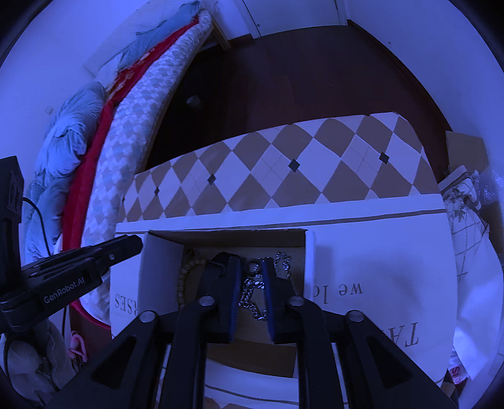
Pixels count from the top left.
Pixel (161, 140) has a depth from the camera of 116 centimeters.
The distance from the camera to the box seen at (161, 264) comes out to 22 centimeters.
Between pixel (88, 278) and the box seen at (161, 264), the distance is 14 centimeters.
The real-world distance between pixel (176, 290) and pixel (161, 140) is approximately 122 centimeters.
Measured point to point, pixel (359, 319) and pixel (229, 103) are 119 centimeters apart.
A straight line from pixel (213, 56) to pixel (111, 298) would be 204 centimeters long.
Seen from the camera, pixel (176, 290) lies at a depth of 24 centimeters.
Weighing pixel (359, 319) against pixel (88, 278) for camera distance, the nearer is pixel (359, 319).
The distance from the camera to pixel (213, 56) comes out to 140 centimeters.
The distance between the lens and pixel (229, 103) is 101 centimeters.
